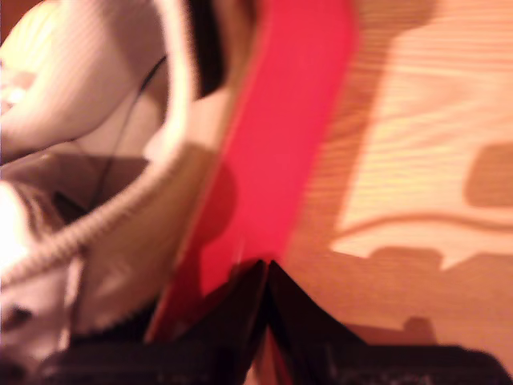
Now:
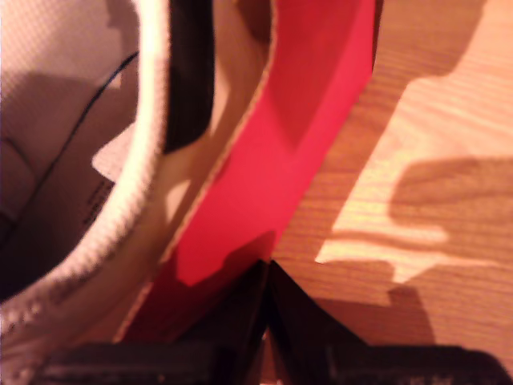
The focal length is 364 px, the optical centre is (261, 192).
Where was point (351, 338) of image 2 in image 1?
on the gripper
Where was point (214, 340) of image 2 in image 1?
on the gripper
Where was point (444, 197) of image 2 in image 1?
[347, 130]
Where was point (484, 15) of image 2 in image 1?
out of view
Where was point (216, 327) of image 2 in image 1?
on the gripper
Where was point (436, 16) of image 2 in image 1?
out of view
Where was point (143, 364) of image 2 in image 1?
on the gripper
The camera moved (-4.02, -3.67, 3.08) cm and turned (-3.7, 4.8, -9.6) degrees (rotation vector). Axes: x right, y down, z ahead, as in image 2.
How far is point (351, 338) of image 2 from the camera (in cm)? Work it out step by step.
Match in image 1: it moves with the camera, so can't triangulate
Depth by eye ~ 8.0 cm
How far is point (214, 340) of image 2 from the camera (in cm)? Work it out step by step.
Match in image 1: it moves with the camera, so can't triangulate
Depth by eye ~ 7.9 cm
